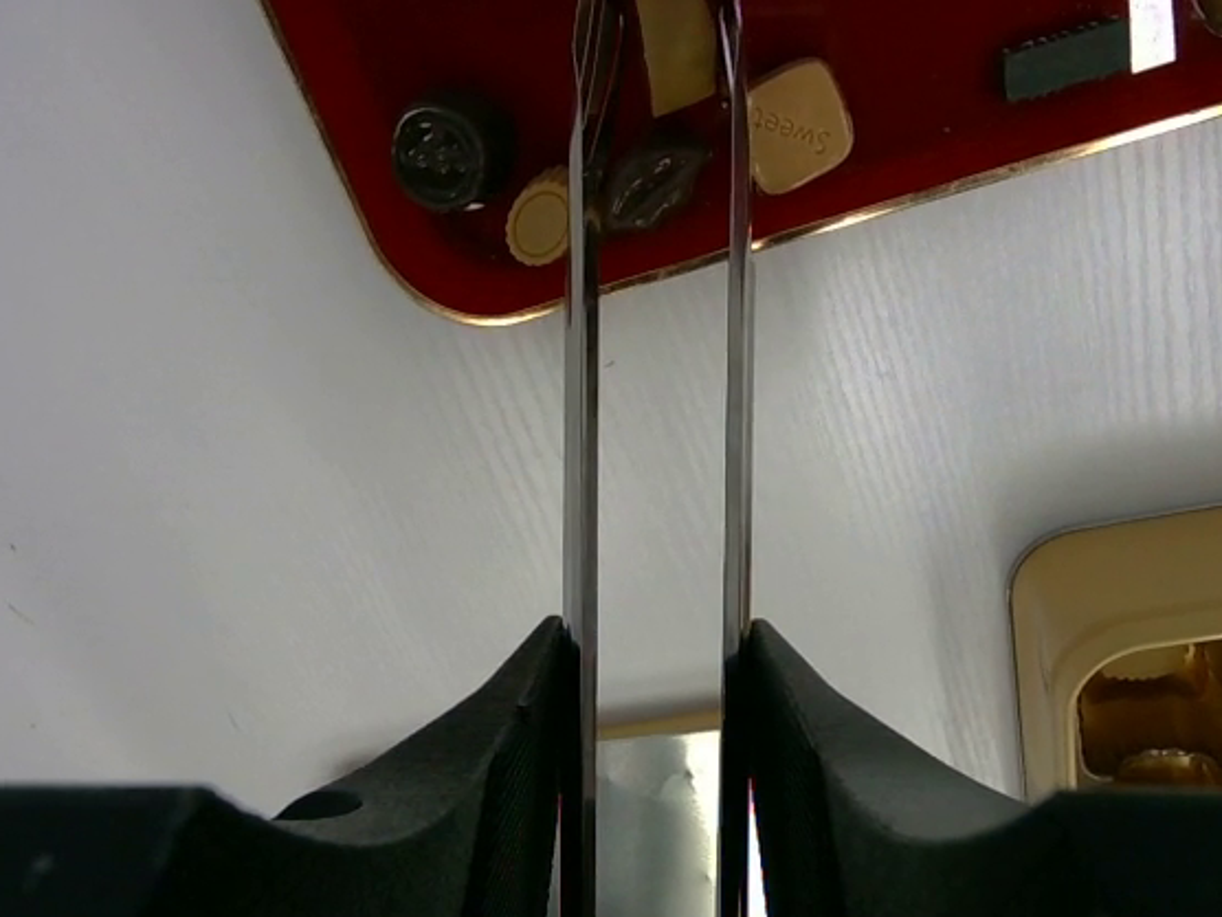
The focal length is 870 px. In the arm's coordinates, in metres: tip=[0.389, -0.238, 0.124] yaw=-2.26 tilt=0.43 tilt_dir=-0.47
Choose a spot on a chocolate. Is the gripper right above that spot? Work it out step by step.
Chocolate: pixel (456, 141)
Spot straight below the gripper: (696, 429)
Offset right in the image ≈ -0.056 m
Offset up in the image ≈ 0.076 m
Image right, in the arm's axes = (cos(yaw), sin(yaw)) = (cos(-2.26), sin(-2.26)) = (-0.636, -0.772)
Image up, in the arm's axes = (-sin(yaw), cos(yaw)) = (0.772, -0.636)
Move = offset right × image right + offset up × image up = -0.056 × (-0.636, -0.772) + 0.076 × (0.772, -0.636) = (0.094, -0.005) m
Target = tip + move = (0.389, -0.238) + (0.094, -0.005) = (0.483, -0.243) m
Length of the move = √(0.094² + (-0.005)²) = 0.094 m
Lined up (within 0.02 m)? 0.094 ≥ 0.02, so no
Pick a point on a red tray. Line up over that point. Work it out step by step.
Red tray: pixel (939, 130)
Spot straight below the gripper: (696, 429)
Offset right in the image ≈ 0.057 m
Offset up in the image ≈ 0.079 m
Image right, in the arm's axes = (cos(yaw), sin(yaw)) = (cos(-2.26), sin(-2.26)) = (-0.636, -0.772)
Image up, in the arm's axes = (-sin(yaw), cos(yaw)) = (0.772, -0.636)
Move = offset right × image right + offset up × image up = 0.057 × (-0.636, -0.772) + 0.079 × (0.772, -0.636) = (0.025, -0.094) m
Target = tip + move = (0.389, -0.238) + (0.025, -0.094) = (0.414, -0.332) m
Length of the move = √(0.025² + (-0.094)²) = 0.097 m
Already lined up (within 0.02 m)? 0.097 ≥ 0.02, so no
